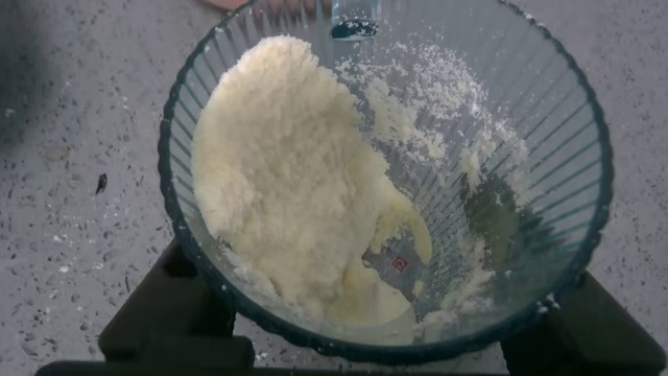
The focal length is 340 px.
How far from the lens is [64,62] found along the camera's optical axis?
199 millimetres

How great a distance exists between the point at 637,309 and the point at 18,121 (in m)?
0.366

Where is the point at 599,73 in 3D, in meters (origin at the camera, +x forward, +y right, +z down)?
(0.252, 0.202, -0.089)

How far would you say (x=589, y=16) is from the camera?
272 millimetres

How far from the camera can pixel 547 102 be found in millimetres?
93

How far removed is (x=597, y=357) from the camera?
67 millimetres

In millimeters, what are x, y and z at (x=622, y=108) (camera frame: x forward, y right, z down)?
(244, 212, -61)

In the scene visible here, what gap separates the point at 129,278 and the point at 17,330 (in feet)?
0.164

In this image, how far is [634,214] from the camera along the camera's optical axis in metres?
0.216

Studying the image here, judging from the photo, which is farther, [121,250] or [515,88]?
[121,250]

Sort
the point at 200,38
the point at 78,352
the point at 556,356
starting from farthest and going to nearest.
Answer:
the point at 200,38
the point at 78,352
the point at 556,356

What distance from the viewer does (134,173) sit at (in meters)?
0.183

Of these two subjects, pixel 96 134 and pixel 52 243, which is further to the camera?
pixel 96 134

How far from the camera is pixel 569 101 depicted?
88 millimetres

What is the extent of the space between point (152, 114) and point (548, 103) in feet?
0.638

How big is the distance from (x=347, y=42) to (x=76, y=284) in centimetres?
16.7

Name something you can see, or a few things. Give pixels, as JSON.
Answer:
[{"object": "cup", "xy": [522, 157]}]

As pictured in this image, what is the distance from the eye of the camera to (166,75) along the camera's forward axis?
0.671ft
